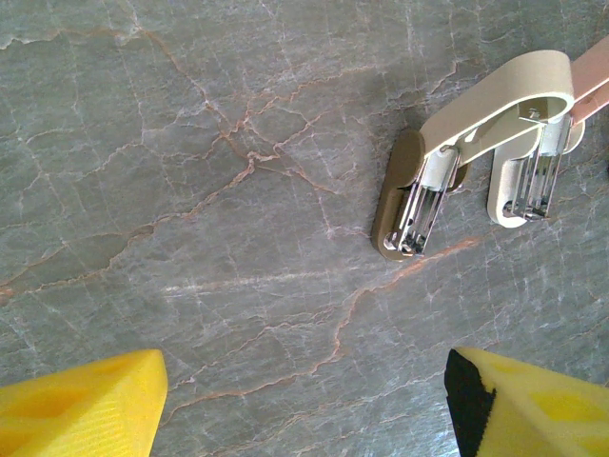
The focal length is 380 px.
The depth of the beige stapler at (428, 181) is 17 cm.
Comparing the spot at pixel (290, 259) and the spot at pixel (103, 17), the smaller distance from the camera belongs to the spot at pixel (103, 17).
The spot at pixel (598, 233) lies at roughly 24 cm from the camera.
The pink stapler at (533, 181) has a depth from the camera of 19 cm.
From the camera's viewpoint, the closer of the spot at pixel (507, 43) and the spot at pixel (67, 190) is the spot at pixel (67, 190).
